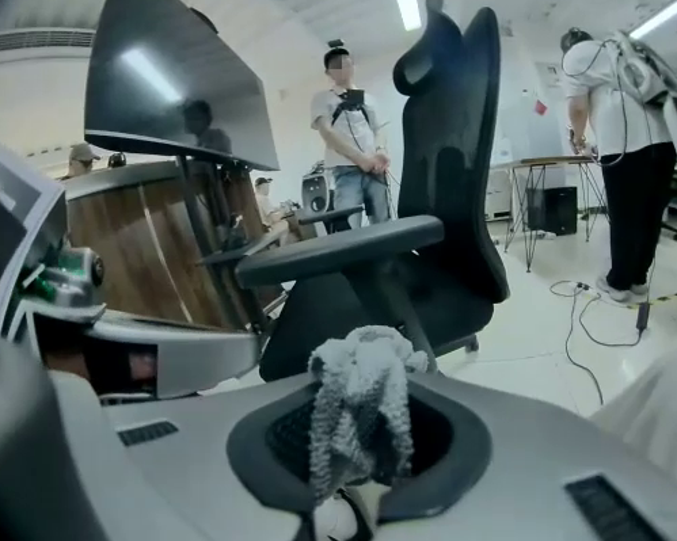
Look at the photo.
**At which pixel can you see the cloth, and how far away, in metres?**
360,397, 0.079 metres

**How long would a straight line from pixel 236,232 to pixel 347,452 be?**
0.828 metres

**How far away does the armrest at 343,248 sit from the point where this was shot?**
0.208 metres

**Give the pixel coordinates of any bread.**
The camera can't see the bread from here.

